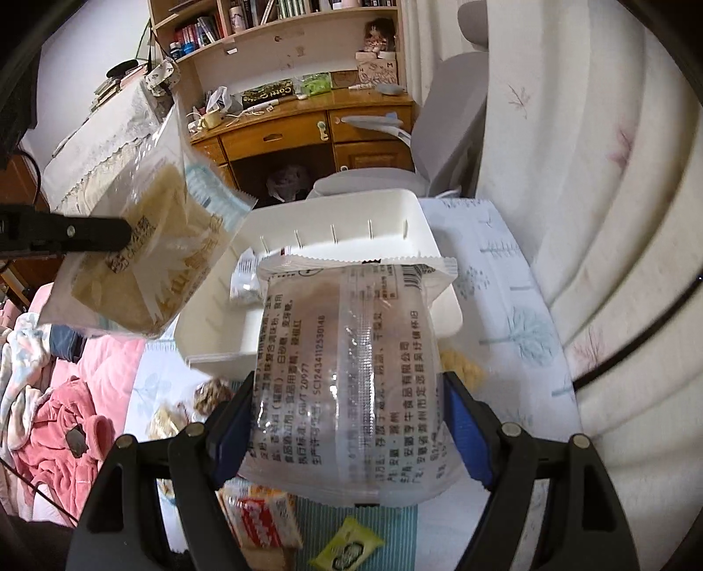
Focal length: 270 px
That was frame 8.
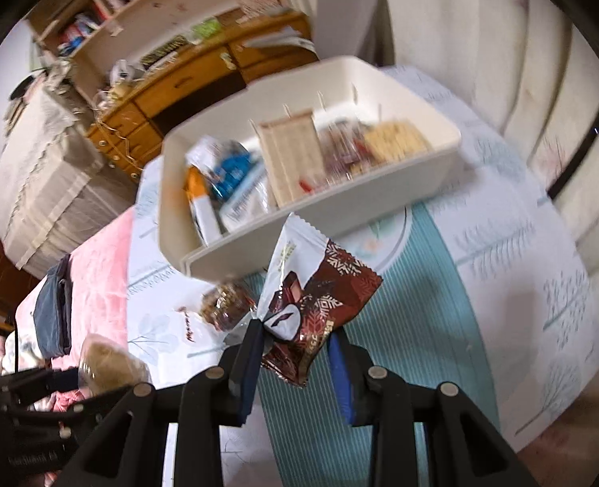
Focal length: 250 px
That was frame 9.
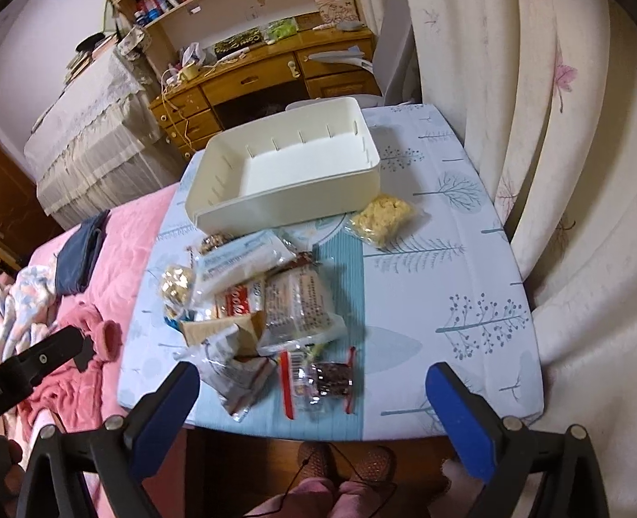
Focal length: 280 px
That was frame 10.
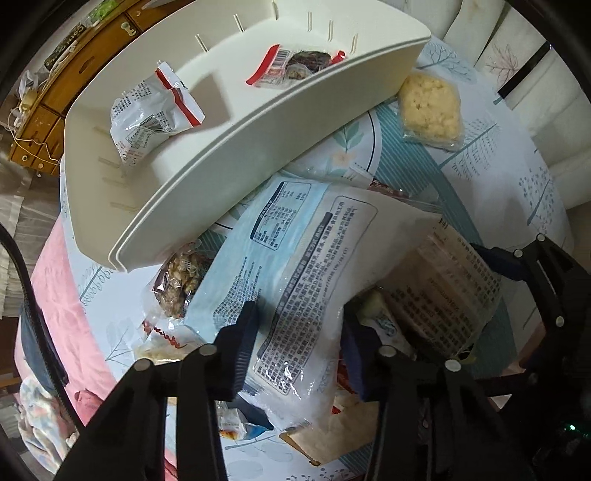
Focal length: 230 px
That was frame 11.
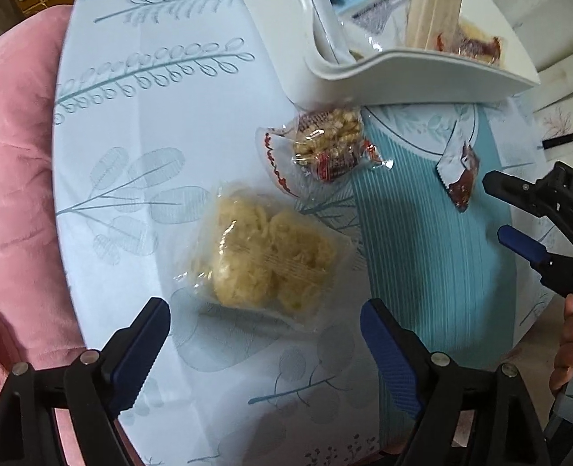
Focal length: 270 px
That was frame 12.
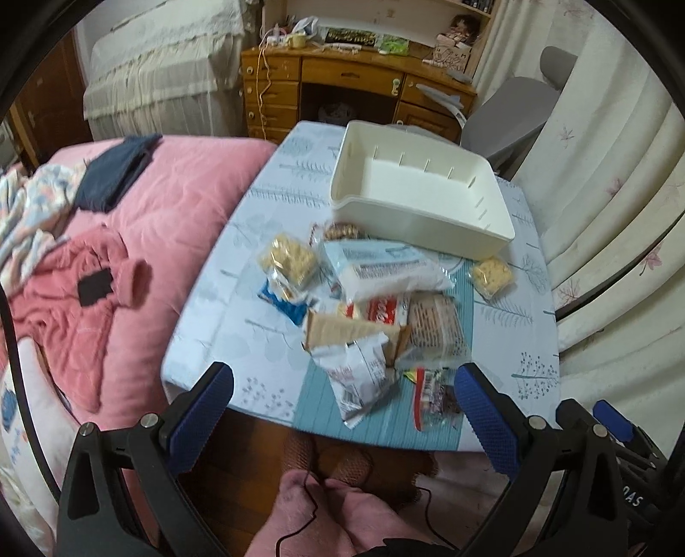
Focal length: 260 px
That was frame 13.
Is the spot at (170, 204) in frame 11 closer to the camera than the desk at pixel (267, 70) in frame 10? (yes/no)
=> Yes.
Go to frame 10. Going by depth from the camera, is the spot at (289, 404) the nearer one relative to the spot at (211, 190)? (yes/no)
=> Yes.
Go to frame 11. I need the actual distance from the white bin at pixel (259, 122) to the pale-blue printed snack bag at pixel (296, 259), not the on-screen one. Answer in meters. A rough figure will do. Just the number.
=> 0.07
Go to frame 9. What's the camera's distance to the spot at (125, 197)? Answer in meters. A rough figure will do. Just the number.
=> 1.17
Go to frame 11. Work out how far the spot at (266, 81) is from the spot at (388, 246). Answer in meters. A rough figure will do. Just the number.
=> 0.21
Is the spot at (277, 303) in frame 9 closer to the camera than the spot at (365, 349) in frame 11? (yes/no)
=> No.
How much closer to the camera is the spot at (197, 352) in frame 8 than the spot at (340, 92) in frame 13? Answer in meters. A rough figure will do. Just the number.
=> 1.12
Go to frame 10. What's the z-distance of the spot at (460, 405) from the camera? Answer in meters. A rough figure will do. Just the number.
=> 0.08
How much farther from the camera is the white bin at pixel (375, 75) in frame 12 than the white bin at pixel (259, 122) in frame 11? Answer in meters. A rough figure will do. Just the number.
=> 0.03
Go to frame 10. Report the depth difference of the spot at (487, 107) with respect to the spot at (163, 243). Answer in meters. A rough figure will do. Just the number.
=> -0.23
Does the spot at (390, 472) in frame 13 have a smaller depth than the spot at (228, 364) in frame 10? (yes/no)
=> No.
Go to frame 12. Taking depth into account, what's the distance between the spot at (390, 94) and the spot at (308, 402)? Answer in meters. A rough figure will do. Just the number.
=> 0.23
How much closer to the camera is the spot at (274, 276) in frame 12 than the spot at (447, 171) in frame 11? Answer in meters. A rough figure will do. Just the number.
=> 0.03
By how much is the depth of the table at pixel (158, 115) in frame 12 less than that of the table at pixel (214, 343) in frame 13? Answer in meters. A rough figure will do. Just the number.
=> 0.17
